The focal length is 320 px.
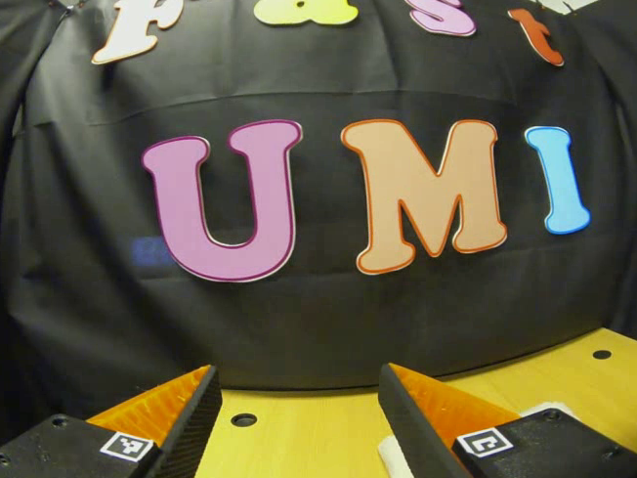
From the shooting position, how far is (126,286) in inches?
21.06

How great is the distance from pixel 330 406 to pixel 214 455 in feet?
0.875

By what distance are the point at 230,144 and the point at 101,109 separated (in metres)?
0.305

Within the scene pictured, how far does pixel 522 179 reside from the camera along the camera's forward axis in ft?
1.837

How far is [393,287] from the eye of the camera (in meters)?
0.556

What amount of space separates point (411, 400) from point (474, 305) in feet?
1.783

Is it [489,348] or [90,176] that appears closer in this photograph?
[90,176]

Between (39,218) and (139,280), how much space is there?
282mm

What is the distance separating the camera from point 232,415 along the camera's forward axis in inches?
21.39

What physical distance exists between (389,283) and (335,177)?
23.7cm

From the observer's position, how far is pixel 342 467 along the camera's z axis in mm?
359

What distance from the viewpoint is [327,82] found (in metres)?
0.520

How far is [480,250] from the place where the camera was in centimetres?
55.6

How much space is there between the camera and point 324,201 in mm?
533

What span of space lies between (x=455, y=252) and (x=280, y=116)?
0.429 metres

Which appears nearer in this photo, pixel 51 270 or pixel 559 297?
pixel 51 270

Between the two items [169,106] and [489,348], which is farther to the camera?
[489,348]

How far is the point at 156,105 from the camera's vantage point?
487 mm

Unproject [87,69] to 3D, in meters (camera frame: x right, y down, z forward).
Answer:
(-0.495, -0.417, 0.441)

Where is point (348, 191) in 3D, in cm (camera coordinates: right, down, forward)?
(5.2, -9.4, 53.5)

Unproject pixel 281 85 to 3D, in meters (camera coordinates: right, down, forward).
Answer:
(-0.064, -0.321, 0.510)
